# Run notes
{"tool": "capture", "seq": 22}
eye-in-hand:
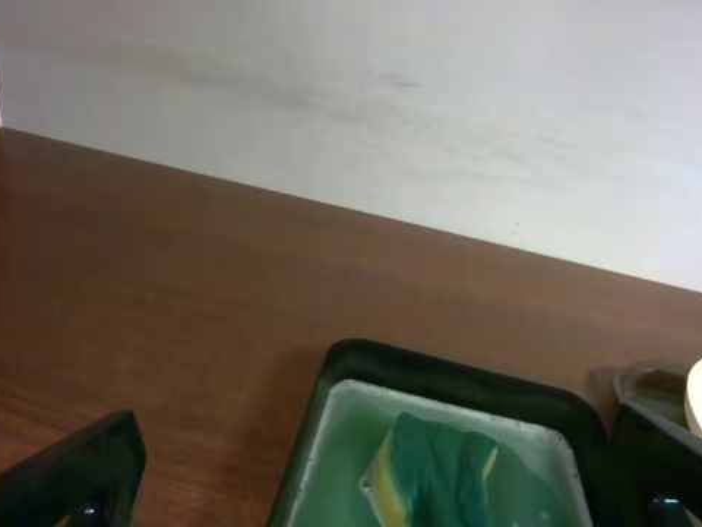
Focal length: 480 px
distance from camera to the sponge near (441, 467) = 10 inches
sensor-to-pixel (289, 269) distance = 19 inches
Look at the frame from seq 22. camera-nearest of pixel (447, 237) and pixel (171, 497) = pixel (171, 497)
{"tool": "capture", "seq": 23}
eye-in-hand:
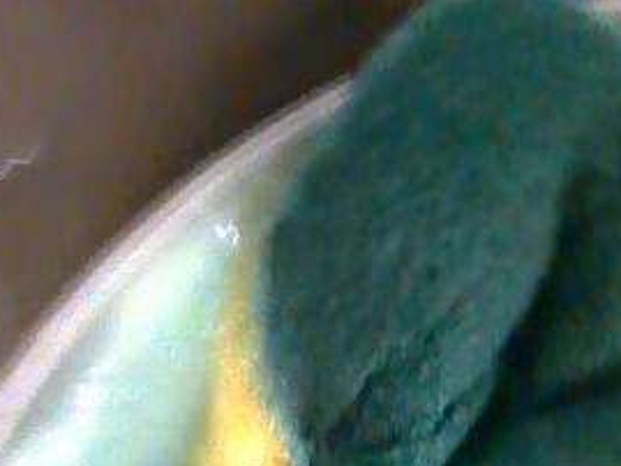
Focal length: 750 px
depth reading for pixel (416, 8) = 4 inches
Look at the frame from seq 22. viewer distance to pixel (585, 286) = 22 inches
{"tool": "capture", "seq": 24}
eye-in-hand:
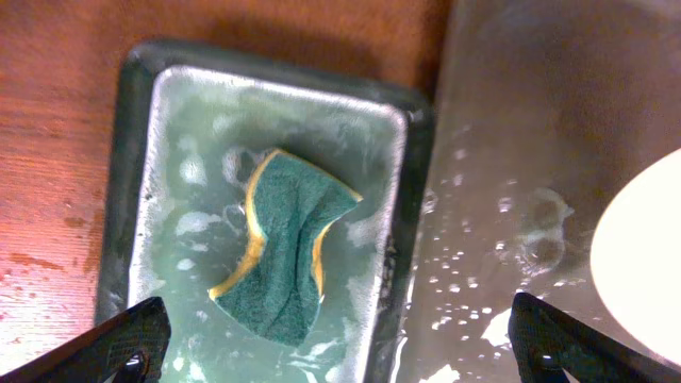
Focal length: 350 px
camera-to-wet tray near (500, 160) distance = 11 inches
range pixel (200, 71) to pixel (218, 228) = 4 inches
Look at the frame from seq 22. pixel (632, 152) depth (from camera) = 22 inches
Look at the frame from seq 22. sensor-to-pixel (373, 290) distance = 19 inches
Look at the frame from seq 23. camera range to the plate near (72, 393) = 4 inches
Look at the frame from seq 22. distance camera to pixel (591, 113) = 21 inches
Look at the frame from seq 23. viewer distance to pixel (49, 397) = 4 inches
